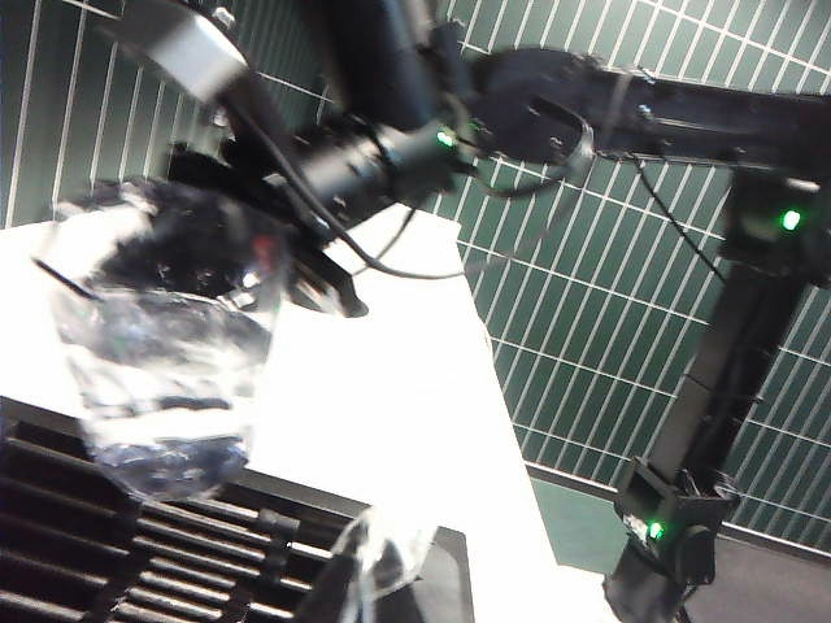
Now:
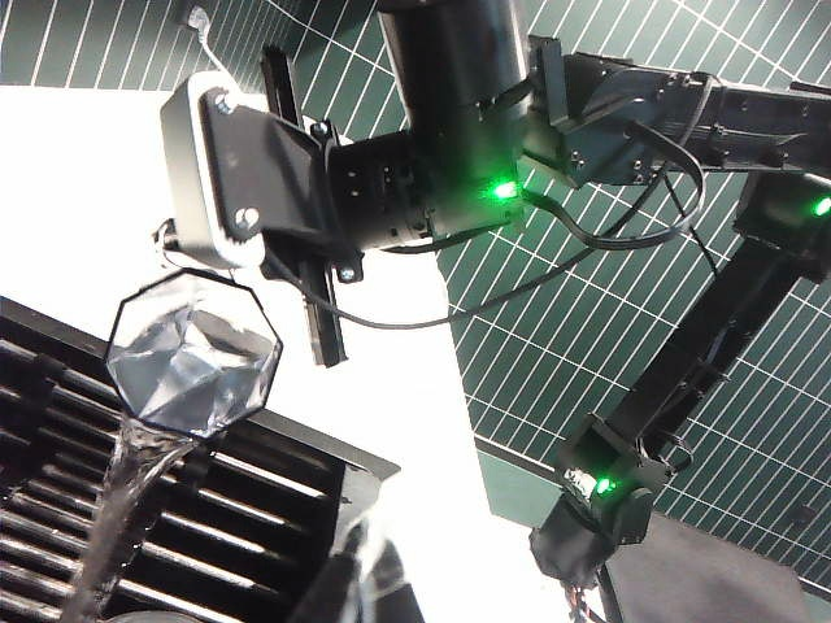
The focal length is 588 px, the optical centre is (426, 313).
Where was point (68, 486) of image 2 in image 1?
[165, 589]
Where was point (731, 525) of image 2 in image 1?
[820, 529]
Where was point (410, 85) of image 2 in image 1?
moved
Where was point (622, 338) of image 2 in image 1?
[675, 350]
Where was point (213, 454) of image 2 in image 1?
[290, 545]
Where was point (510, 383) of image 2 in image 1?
[567, 409]
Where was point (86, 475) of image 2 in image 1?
[180, 577]
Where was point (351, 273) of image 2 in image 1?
moved
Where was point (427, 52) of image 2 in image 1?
moved
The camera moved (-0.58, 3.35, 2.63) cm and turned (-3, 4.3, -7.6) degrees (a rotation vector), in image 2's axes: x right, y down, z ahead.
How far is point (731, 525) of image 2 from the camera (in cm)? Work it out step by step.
Same point in image 1: (820, 529)
Lens distortion: small
With the camera's turn undone = (820, 529) rotated by (3, -4.3, 7.6) degrees = (725, 530)
Parallax in x = 725 − 731 = -6 px, too small to triangulate
Depth ≈ 226.8 cm
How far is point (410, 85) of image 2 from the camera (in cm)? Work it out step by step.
Same point in image 1: it moved, so can't triangulate
Depth ≈ 26.9 cm
